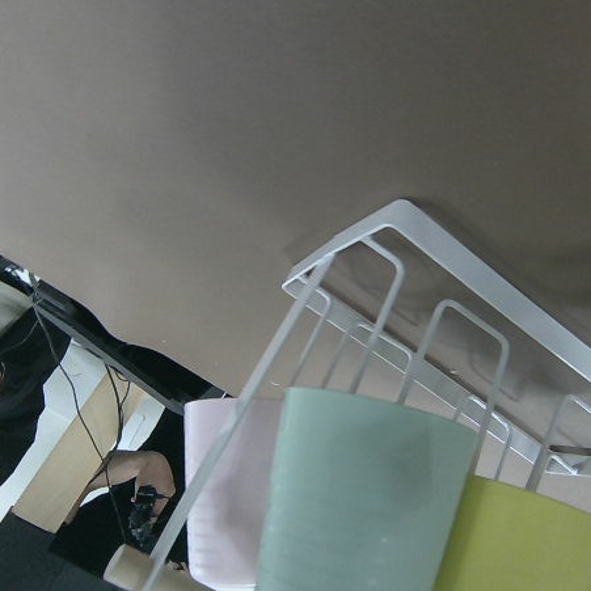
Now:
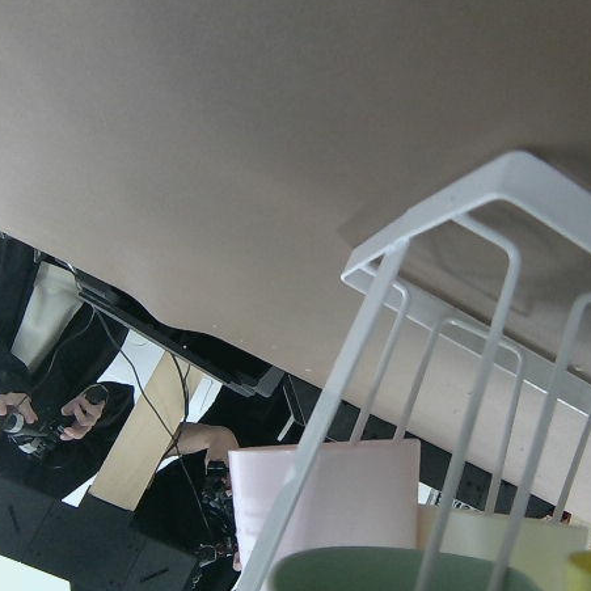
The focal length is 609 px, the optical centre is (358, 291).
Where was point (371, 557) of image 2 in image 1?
hidden
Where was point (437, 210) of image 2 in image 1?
[352, 234]
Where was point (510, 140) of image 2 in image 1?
[398, 192]
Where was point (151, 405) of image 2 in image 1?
[85, 427]
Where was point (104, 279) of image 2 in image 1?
[65, 291]
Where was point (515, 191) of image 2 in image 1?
[399, 223]
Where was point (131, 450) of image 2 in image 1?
[59, 471]
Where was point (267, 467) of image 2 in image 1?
[216, 409]
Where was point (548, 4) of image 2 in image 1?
[408, 117]
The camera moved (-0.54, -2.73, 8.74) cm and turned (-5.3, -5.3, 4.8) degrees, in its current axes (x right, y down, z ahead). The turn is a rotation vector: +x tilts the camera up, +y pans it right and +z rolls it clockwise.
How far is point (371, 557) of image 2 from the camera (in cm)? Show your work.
Match in image 1: hidden, so can't triangulate
Estimated depth ≈ 19.2 cm
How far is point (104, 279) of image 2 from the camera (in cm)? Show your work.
Match in image 1: (65, 291)
Lens distortion: small
Without the rotation = (65, 291) rotated by (5.3, 5.3, -4.8) degrees = (130, 257)
Disparity in x = 130 - 104 = 26 px
Pixels from centre = 130 - 358 = -228 px
Depth = (focal length * move right - pixels from centre * move ahead) / disparity = (609 * (-0.54) - (-228) * 8.74) / 26 = (-328.86 - (-1992.72)) / 26 = 1663.86 / 26 = 64.0 cm
